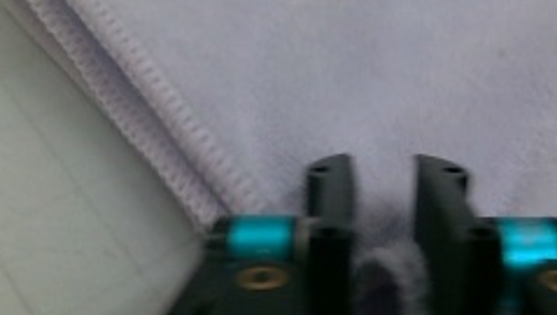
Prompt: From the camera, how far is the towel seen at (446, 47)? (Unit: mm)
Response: It's 165 millimetres away.

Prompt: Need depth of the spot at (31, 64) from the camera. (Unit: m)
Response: It's 0.139 metres away.

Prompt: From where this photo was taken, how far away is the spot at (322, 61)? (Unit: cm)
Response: The depth is 14.2 centimetres.

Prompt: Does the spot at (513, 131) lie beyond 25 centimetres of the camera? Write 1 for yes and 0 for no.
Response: 0

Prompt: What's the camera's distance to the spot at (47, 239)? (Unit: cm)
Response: It's roughly 11.0 centimetres from the lens.

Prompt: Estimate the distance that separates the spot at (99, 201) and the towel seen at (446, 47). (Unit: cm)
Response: My estimate is 11.6 centimetres.

